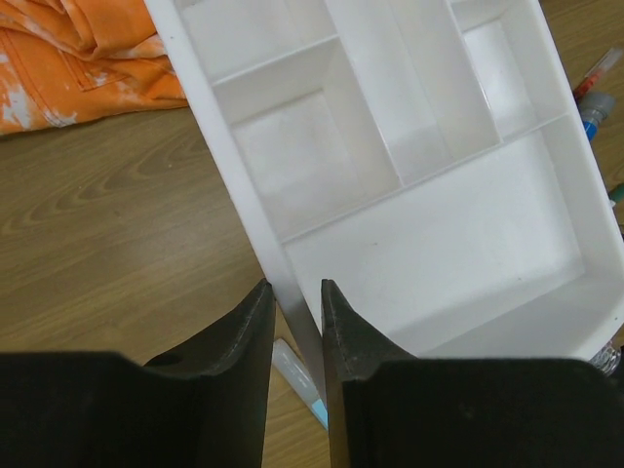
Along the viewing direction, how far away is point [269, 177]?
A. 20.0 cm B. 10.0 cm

A. 20.0 cm

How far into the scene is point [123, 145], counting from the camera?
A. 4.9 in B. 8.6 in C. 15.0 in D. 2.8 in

C. 15.0 in

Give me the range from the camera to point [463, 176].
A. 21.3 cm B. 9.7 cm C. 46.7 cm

A. 21.3 cm

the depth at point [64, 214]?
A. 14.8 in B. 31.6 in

A. 14.8 in

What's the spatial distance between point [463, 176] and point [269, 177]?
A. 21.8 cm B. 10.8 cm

B. 10.8 cm

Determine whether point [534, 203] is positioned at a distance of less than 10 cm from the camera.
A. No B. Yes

A. No

